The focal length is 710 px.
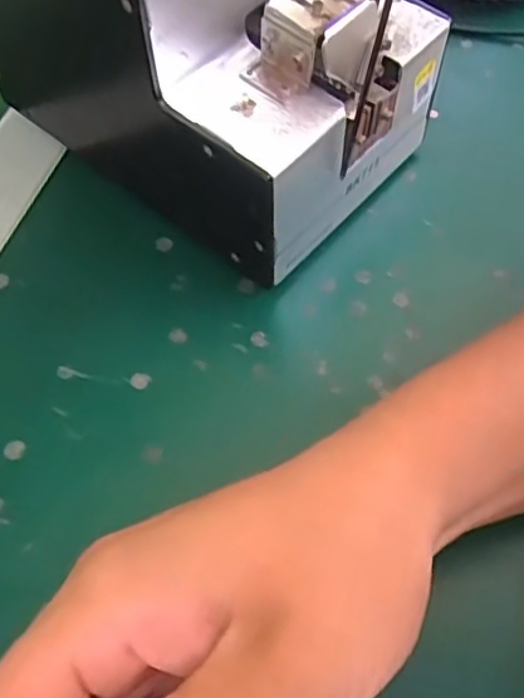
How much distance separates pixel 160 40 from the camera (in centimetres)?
25.3

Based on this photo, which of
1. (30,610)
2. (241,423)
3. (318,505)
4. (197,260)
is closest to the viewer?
(318,505)

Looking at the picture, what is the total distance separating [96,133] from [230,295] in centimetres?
10.2

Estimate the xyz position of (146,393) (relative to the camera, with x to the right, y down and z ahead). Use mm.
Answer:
(-47, 18, 303)

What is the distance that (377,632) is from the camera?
17.8 centimetres

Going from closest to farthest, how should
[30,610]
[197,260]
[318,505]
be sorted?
[318,505] < [30,610] < [197,260]

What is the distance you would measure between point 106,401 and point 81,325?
0.041 metres

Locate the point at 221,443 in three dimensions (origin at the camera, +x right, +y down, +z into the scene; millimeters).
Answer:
(-16, 38, 289)

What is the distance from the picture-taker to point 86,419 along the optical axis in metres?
0.298

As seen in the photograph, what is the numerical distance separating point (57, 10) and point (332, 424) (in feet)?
0.643

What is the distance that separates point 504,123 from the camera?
0.375 meters

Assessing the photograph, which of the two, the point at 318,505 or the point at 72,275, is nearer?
the point at 318,505

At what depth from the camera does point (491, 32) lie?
0.402 meters

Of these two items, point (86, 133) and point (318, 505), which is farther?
point (86, 133)

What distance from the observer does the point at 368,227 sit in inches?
13.31

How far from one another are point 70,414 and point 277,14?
177 mm

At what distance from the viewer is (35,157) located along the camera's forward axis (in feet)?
1.200

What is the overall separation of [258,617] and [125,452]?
0.130 meters

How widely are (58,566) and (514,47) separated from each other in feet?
1.202

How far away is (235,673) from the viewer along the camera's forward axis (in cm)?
17.1

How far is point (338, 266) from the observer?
0.328 m

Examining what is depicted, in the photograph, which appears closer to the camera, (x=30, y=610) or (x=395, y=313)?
(x=30, y=610)

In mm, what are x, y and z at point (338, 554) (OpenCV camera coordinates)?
(20, 52, 181)
